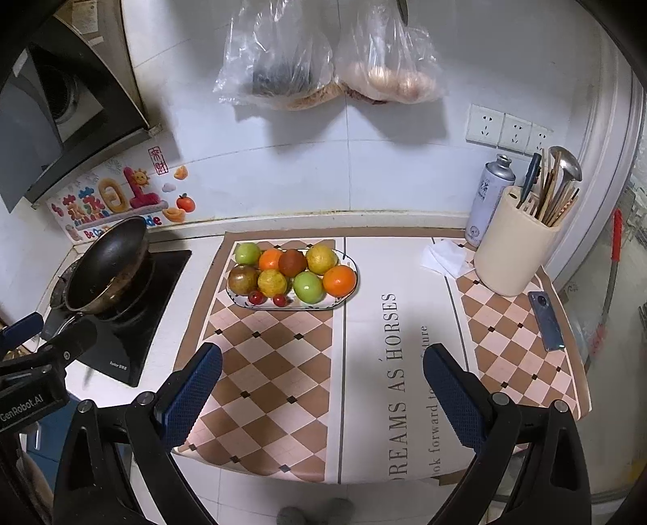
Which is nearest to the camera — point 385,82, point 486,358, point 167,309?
point 385,82

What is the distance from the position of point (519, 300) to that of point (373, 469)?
46.5 centimetres

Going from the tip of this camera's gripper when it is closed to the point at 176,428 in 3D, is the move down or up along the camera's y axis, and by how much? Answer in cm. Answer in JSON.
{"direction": "down", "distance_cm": 1.9}

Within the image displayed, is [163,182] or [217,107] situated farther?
[163,182]

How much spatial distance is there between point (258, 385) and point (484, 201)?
0.60m

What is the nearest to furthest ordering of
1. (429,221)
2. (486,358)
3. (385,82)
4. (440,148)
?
(385,82) → (486,358) → (440,148) → (429,221)

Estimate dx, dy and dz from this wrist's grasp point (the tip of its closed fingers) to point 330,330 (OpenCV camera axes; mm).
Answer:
(16, 66, 319)

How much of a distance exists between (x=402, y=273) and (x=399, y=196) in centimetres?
18.9

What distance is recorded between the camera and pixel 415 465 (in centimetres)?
27.5

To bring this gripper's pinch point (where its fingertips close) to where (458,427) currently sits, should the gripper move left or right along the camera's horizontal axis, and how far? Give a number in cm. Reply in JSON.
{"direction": "right", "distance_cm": 5.2}

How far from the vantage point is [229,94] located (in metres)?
0.28

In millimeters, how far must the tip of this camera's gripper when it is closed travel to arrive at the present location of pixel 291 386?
299

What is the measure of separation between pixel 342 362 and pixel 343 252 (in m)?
0.26

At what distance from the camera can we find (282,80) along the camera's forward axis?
282 millimetres

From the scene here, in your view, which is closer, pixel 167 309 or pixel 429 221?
pixel 167 309

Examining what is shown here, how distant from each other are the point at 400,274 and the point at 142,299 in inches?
24.93

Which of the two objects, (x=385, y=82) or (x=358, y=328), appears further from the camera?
(x=358, y=328)

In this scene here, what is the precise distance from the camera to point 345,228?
62.8 centimetres

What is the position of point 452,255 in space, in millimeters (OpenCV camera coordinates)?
(304, -43, 524)

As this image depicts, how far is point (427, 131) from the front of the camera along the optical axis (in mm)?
423

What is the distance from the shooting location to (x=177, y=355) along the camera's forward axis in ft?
1.40

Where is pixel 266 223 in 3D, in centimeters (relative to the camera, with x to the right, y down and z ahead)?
(-14.4, -13.2, 63.1)

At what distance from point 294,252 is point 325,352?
195 mm

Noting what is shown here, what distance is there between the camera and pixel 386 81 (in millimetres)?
274

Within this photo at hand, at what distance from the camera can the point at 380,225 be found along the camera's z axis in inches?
24.28

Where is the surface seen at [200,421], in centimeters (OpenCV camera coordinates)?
(-21.0, 25.6, 34.2)

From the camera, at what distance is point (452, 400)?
0.08 m
